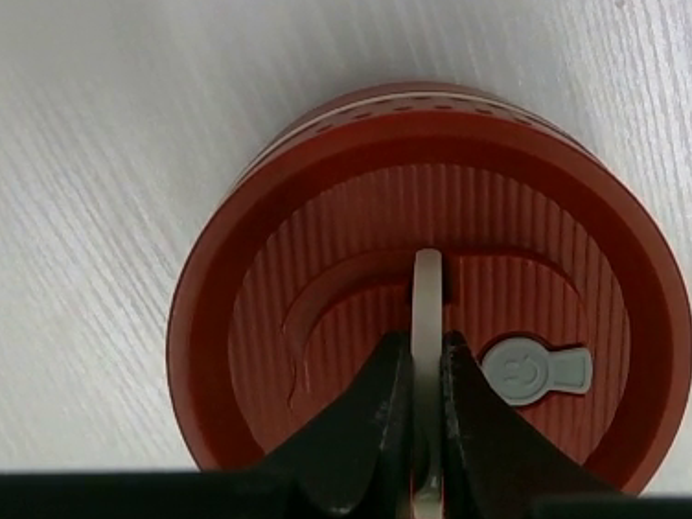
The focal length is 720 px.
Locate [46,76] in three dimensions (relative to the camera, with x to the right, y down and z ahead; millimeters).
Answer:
(-79, -49, 199)

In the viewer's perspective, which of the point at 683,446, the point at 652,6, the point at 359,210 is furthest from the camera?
the point at 683,446

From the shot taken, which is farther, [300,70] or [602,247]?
[300,70]

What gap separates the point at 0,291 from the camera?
0.22 m

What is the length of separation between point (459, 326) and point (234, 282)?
0.157ft

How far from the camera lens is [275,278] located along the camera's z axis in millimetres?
152

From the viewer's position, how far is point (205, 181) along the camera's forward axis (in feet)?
0.68

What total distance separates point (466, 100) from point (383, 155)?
2.5 cm

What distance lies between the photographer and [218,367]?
0.16 m

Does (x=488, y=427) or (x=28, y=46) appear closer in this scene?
(x=488, y=427)

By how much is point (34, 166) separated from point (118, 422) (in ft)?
0.28

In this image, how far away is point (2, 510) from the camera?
0.116 feet

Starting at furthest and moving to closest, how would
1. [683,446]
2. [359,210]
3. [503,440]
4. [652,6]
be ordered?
[683,446] > [652,6] > [359,210] > [503,440]

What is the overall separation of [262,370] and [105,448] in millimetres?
108

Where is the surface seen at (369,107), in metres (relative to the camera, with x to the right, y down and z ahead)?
(0.005, -0.031, 0.149)

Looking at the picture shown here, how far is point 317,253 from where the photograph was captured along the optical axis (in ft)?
0.49

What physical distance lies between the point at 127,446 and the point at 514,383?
142 millimetres

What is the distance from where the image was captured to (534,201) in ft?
0.47

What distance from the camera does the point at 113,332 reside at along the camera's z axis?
0.742 feet

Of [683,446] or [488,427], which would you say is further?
[683,446]

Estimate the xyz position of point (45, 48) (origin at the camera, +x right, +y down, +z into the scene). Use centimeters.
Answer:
(-7.9, -5.6, 19.7)

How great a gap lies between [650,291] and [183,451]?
6.35 inches

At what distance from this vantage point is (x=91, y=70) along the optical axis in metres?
0.20
